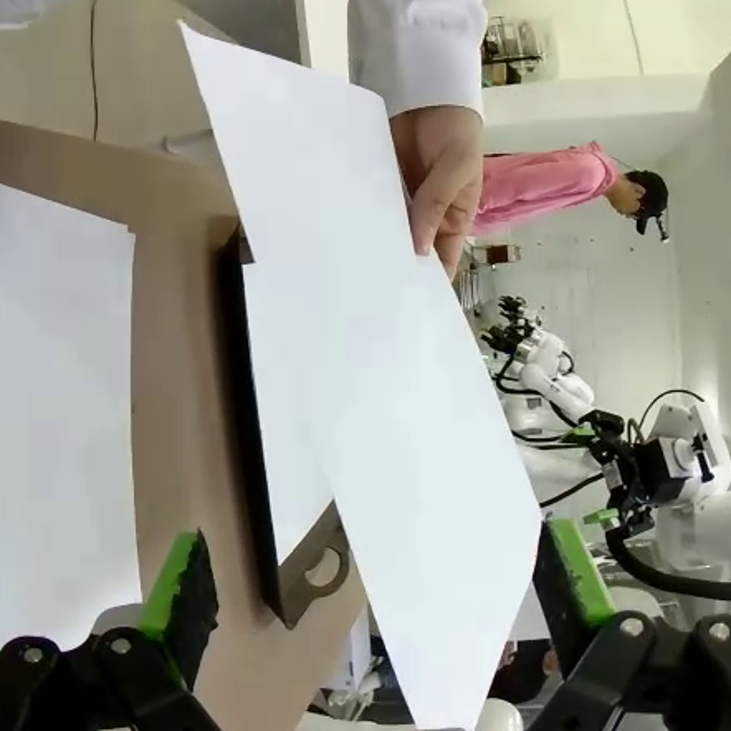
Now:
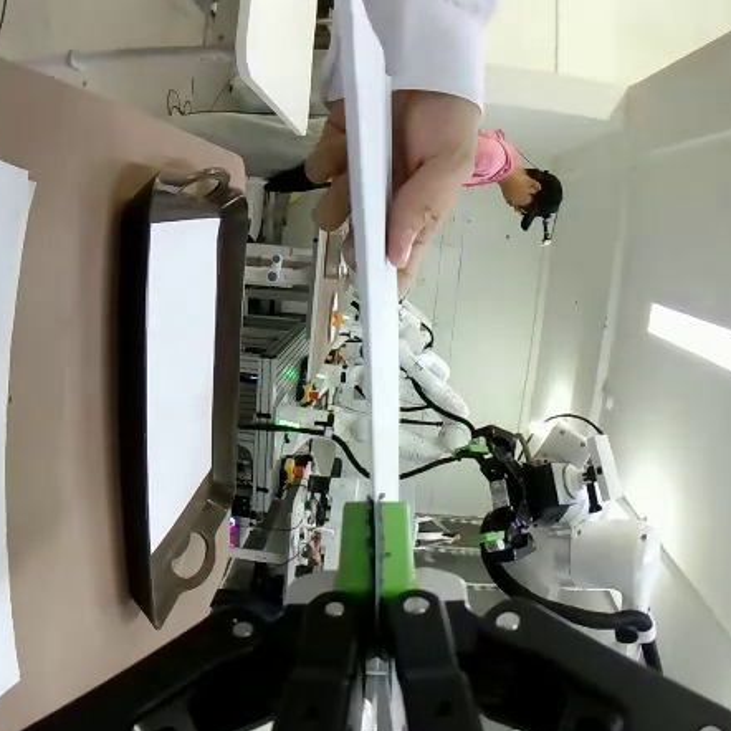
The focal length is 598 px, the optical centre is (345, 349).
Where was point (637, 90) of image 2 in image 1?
[718, 73]
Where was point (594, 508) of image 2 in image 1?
[706, 477]
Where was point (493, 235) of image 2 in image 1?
[617, 250]
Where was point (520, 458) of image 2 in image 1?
[632, 441]
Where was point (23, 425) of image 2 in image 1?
[147, 432]
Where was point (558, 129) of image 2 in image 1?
[654, 131]
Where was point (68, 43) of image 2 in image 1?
[160, 131]
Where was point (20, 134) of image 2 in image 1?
[115, 198]
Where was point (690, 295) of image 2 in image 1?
out of view
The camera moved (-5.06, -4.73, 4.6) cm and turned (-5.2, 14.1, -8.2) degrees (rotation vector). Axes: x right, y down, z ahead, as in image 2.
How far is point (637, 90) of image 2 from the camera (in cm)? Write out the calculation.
Same point in image 1: (718, 73)
Lens distortion: too large to triangulate
Estimated depth: about 298.7 cm
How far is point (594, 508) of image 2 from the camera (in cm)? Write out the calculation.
Same point in image 1: (706, 477)
Lens distortion: too large to triangulate
Estimated depth: about 64.0 cm
